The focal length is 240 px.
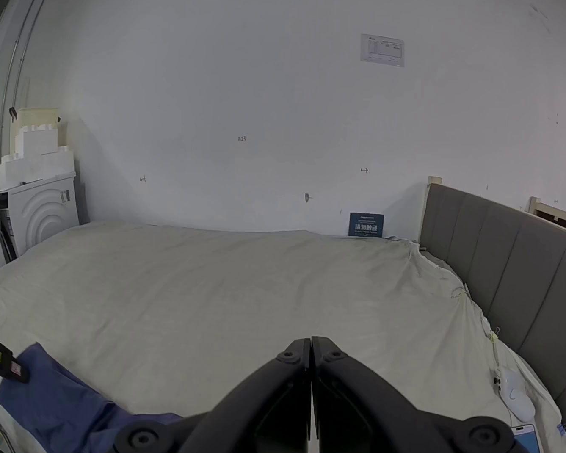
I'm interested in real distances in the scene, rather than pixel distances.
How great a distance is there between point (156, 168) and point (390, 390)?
1.483 meters

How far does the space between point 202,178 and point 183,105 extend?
0.423 metres

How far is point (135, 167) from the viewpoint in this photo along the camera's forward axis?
4.214 ft

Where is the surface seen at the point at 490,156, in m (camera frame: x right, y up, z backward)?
(1.122, 0.411, -0.952)

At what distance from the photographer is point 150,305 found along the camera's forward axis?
0.572m

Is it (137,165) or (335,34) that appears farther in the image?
(137,165)

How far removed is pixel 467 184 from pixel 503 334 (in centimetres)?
94.3

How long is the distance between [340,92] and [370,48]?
0.296 m

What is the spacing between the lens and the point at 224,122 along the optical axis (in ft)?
3.745

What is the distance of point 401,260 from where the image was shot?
0.818 meters

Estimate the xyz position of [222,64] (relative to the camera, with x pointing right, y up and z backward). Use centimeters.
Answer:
(-34.0, 83.6, -105.6)

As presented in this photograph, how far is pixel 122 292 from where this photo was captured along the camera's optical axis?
61.2 centimetres

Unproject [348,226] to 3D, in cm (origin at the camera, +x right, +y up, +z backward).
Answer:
(33.1, 0.0, -119.3)

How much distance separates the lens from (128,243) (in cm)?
97.7

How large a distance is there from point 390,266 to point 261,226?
69.6 centimetres

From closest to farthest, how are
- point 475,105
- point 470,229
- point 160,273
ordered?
point 470,229, point 160,273, point 475,105

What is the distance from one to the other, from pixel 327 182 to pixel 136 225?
110.8 centimetres

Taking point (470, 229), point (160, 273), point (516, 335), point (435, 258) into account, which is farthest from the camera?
point (435, 258)

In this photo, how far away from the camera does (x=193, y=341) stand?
470 millimetres

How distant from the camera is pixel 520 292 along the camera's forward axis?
13.64 inches

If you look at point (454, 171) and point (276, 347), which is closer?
point (276, 347)

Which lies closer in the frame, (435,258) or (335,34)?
(435,258)

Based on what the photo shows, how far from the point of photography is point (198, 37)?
1.021 metres
